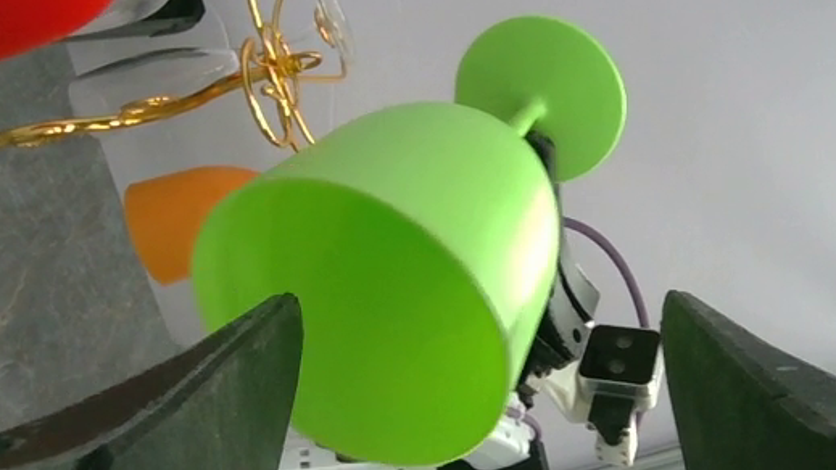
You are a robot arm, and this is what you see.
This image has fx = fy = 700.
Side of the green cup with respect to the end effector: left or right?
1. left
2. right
1. left
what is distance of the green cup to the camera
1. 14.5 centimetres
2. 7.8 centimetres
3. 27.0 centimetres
1. 14.5 centimetres
